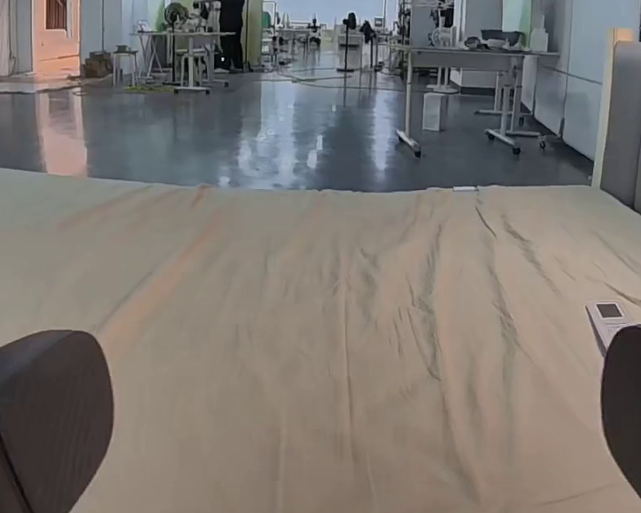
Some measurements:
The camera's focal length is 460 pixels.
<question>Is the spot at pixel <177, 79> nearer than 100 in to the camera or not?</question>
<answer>No</answer>
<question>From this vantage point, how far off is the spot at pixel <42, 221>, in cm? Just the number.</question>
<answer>80.3</answer>
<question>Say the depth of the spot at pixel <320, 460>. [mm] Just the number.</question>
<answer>402</answer>
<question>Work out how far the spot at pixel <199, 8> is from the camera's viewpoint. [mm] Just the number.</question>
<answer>5912</answer>
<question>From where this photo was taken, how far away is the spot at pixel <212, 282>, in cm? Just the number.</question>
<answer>66.5</answer>
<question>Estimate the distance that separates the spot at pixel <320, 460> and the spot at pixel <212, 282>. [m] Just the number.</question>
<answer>0.336</answer>
